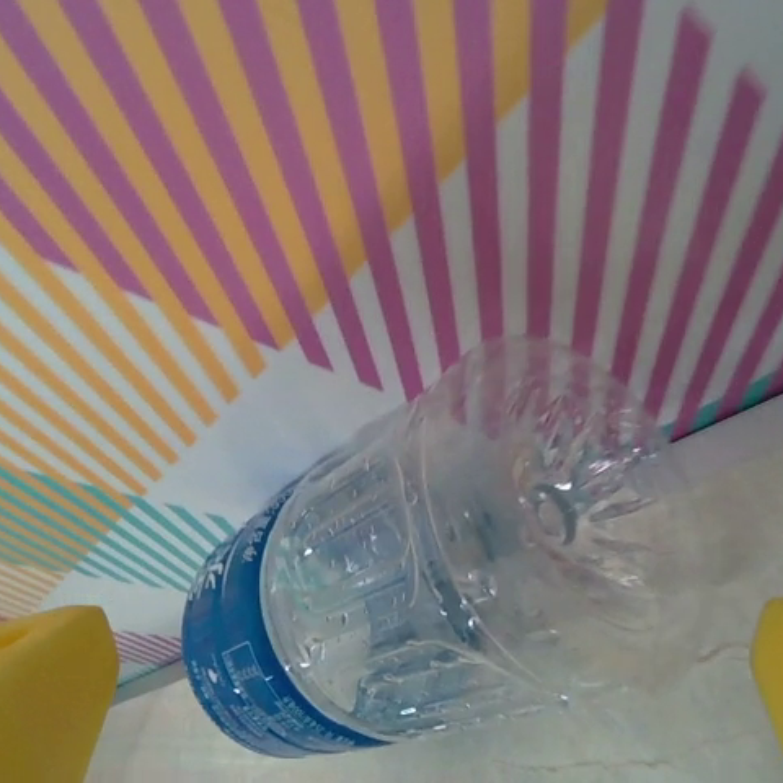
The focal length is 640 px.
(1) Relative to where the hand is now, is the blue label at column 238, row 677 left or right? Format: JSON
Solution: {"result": "left"}
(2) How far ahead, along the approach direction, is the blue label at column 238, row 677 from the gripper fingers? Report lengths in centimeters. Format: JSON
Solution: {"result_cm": 2.8}
